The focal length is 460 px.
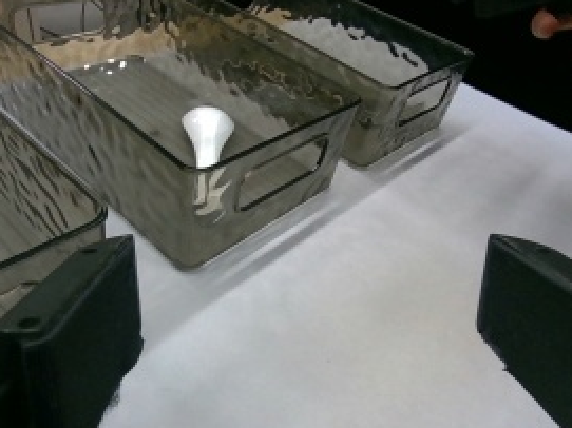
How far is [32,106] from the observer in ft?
1.03

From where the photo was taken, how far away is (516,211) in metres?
0.39

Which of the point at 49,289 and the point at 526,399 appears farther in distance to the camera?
the point at 526,399

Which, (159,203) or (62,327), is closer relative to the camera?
(62,327)

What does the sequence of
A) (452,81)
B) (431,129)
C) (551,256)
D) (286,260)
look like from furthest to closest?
(431,129) > (452,81) > (286,260) > (551,256)

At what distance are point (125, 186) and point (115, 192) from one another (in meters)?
0.02

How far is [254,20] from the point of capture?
0.40 metres

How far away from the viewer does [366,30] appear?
501mm

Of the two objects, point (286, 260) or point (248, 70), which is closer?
point (286, 260)

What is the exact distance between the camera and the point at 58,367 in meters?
0.06

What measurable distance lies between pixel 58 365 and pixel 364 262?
0.847ft

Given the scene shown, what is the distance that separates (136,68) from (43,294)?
413 millimetres

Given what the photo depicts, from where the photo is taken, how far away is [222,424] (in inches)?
8.14

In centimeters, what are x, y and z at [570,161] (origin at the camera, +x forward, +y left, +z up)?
(48.5, -29.7, 5.5)

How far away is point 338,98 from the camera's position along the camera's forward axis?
0.33m

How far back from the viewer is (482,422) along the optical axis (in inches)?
9.22

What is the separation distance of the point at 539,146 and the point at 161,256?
42.1 cm

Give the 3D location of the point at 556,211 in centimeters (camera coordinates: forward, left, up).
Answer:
(40.3, -23.5, 0.2)

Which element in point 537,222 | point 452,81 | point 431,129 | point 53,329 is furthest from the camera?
point 431,129

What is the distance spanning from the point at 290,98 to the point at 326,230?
10.9cm

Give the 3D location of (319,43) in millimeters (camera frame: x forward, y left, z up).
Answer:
(545, -39, 201)

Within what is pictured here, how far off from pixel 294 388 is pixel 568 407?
0.17 m

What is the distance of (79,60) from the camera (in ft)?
1.37
